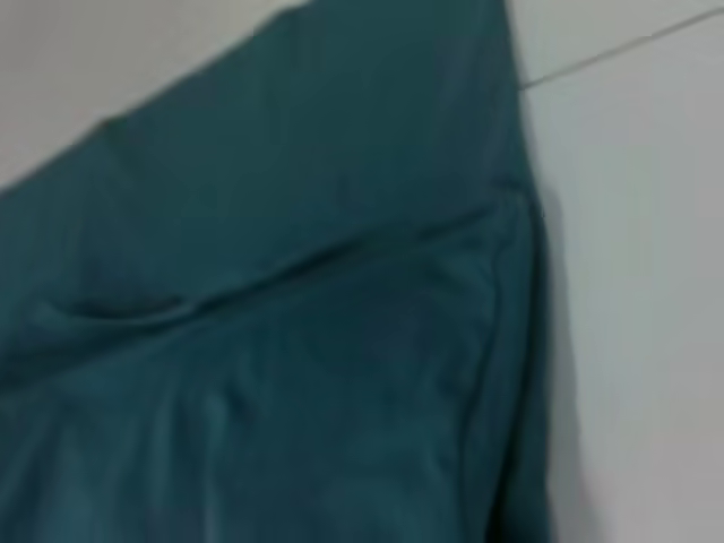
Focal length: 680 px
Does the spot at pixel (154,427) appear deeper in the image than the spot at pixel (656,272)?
yep

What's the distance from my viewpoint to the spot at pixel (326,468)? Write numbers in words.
thirty-five centimetres

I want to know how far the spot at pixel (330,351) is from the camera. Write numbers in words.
thirty-seven centimetres

